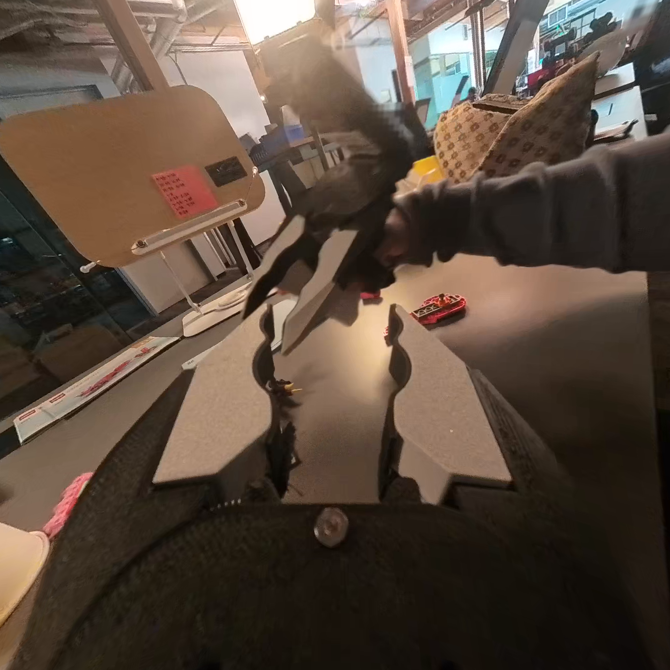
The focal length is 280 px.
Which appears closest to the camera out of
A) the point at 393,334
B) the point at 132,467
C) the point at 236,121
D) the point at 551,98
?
the point at 132,467

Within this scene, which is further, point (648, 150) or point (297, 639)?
point (648, 150)

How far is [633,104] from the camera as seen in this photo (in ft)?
2.701

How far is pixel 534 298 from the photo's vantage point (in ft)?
0.890

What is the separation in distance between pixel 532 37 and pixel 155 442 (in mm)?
1383

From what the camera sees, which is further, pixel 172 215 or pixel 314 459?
pixel 172 215

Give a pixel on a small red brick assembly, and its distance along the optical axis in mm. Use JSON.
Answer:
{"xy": [438, 308], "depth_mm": 294}

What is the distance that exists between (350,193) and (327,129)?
43mm

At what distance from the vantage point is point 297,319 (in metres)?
0.202

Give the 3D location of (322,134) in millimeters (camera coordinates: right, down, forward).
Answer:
(-9, -142, 200)

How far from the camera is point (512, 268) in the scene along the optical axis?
0.331 metres

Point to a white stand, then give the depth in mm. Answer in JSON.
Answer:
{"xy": [200, 320], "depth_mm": 559}

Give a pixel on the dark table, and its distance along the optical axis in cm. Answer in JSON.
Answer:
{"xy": [507, 362], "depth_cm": 21.7}

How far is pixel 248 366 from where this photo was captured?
0.302 ft

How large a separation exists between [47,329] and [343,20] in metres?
6.690

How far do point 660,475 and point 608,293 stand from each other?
0.557 ft

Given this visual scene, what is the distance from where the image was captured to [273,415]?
76mm

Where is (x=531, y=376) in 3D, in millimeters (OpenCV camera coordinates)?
(140, 30, 200)

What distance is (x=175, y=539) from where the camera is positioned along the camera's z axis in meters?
0.048

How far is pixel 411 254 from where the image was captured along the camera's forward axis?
261mm
